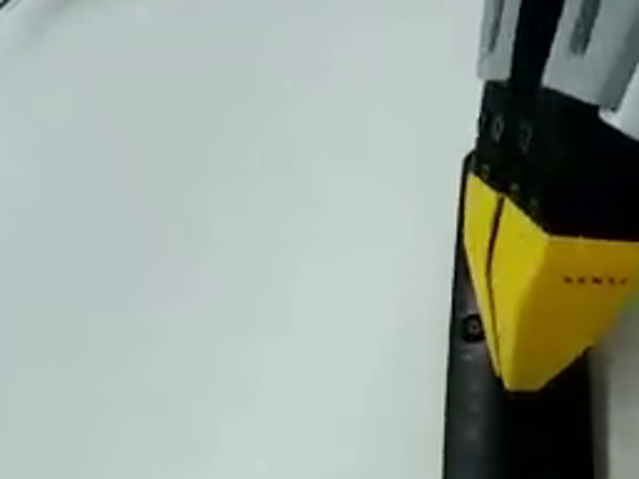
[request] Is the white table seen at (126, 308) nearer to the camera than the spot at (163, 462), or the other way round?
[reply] The spot at (163, 462)
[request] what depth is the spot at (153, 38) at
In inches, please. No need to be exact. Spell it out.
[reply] Fourteen inches
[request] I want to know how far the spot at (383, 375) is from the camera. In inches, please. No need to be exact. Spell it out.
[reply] Six inches
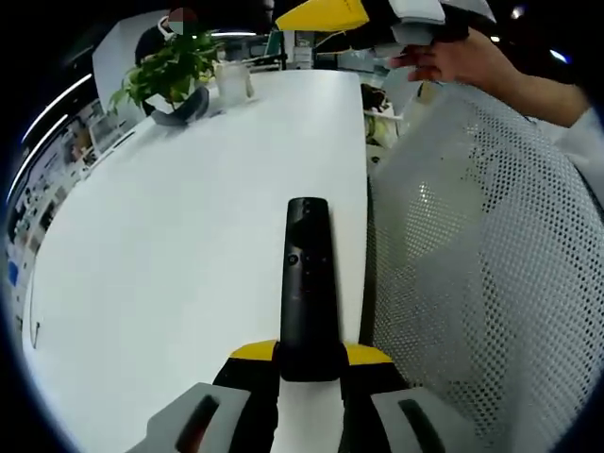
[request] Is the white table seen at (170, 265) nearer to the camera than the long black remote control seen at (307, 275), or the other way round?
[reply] The long black remote control
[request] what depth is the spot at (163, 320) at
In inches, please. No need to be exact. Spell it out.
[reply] Five inches
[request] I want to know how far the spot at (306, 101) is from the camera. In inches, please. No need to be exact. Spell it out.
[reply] Seventeen inches
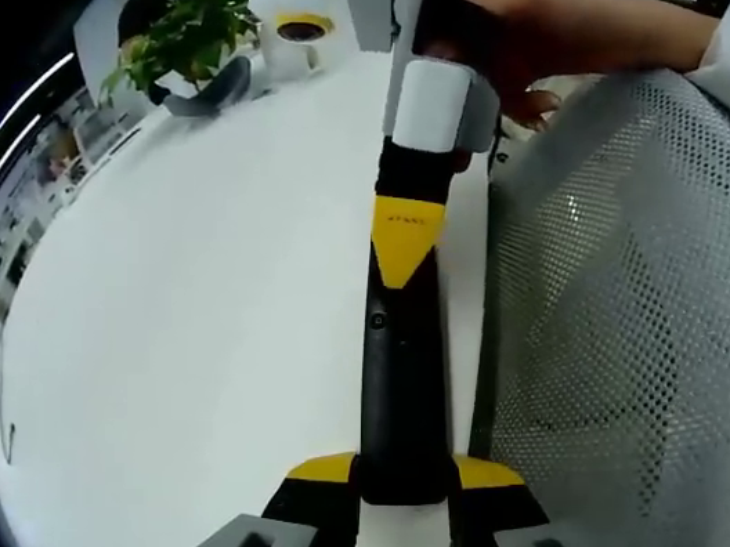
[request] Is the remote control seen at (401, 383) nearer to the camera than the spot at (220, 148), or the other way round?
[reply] The remote control seen at (401, 383)
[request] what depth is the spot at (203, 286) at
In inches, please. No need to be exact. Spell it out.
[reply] Eight inches
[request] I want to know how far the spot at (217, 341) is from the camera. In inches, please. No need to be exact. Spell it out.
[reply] Six inches
